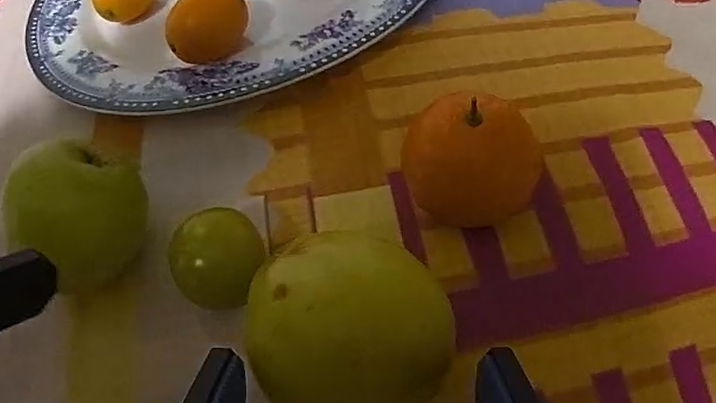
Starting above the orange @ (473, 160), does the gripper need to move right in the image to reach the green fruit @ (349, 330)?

no

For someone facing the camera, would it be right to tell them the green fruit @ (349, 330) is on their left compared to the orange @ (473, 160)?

no

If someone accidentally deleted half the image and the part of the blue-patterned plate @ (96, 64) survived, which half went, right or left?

right

